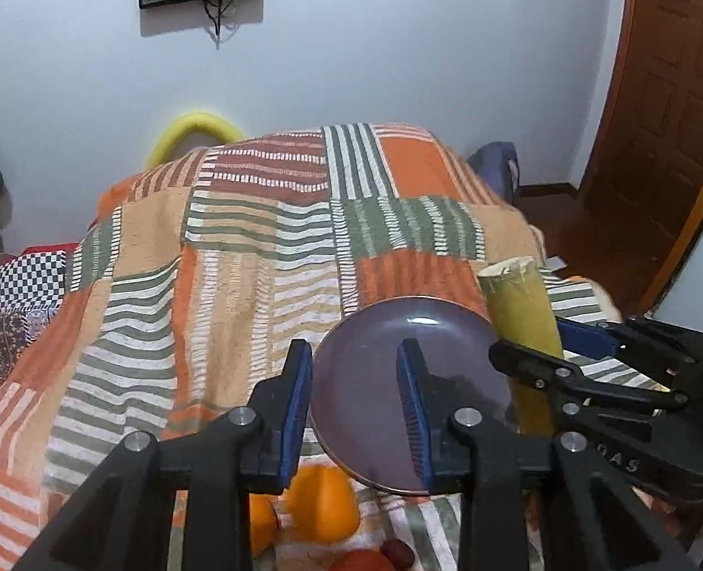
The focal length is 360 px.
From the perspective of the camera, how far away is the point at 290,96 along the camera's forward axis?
1110 millimetres

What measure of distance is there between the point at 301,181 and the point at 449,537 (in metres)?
0.488

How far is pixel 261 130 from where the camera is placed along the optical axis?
3.802ft

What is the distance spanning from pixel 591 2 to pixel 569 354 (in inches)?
78.72

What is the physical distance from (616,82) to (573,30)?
0.420 m

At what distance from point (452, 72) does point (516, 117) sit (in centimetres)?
46.7

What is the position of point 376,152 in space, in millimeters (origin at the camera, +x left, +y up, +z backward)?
(-44, 232, -589)

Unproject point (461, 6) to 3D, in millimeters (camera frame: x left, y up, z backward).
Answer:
(-434, 1083, -1017)

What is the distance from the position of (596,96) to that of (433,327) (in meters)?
2.111

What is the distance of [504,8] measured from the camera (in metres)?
1.049

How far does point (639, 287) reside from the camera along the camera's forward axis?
1.334 m

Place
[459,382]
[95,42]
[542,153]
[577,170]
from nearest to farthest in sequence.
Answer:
[459,382] < [95,42] < [542,153] < [577,170]

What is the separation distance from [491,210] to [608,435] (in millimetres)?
493

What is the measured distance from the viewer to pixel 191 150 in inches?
42.91

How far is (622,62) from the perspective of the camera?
122.5 centimetres

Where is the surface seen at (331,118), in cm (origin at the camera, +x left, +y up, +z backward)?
(7.7, 62.2, -121.7)

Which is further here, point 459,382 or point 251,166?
point 251,166

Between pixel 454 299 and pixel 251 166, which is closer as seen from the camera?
pixel 454 299

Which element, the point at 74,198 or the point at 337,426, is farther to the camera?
the point at 74,198

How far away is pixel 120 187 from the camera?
1.559 ft

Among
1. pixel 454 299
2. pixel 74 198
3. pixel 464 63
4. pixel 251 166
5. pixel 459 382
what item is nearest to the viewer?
pixel 459 382

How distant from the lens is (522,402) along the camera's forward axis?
0.561 ft

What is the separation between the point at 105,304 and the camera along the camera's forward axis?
356 millimetres
